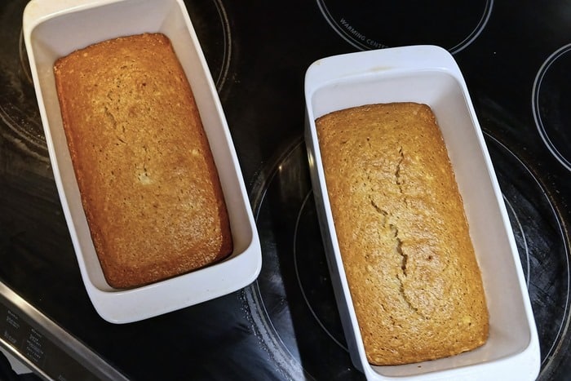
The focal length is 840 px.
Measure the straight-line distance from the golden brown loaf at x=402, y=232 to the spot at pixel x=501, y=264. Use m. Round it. around 0.08 m
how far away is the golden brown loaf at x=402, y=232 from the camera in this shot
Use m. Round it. around 0.66 m
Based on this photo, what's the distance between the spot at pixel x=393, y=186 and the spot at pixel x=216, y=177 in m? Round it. around 0.14 m
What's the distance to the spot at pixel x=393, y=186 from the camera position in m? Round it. around 0.67 m
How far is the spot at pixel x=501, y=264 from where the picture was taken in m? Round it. around 0.65 m
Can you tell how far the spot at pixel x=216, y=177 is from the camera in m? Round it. around 0.67 m
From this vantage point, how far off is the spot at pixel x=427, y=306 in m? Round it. around 0.65 m
